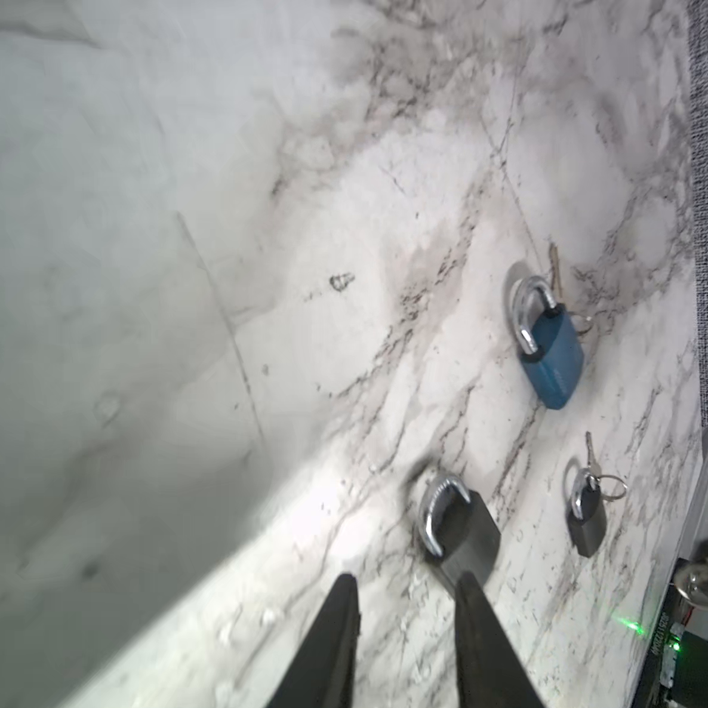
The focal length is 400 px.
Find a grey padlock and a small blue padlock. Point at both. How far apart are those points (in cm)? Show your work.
Grey padlock: pixel (456, 523), depth ≈ 15.4 cm
Small blue padlock: pixel (548, 341), depth ≈ 18.8 cm
Offset in the image plane ≈ 8.2 cm
Depth offset = 18.8 - 15.4 = 3.4 cm
Straight-line distance = sqrt(offset in the image plane^2 + depth offset^2) = sqrt(8.2^2 + 3.4^2) = 8.9 cm
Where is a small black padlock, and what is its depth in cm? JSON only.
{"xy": [584, 505], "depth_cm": 24.6}
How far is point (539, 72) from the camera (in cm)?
19.0
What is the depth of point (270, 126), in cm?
10.2
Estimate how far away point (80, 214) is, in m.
0.08
